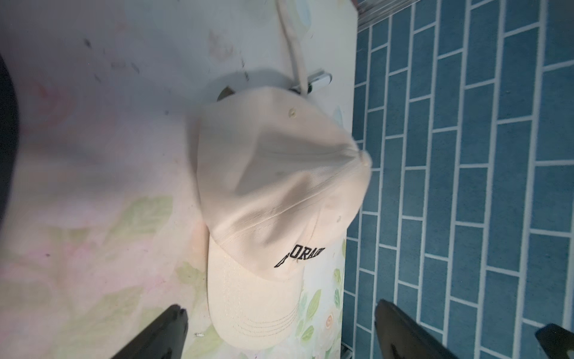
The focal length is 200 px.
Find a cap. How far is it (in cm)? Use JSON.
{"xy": [284, 168], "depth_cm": 16.4}
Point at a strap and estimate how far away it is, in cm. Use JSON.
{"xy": [285, 21], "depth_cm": 25.5}
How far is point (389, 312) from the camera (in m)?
0.079
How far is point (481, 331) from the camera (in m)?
0.331
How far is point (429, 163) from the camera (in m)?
0.374
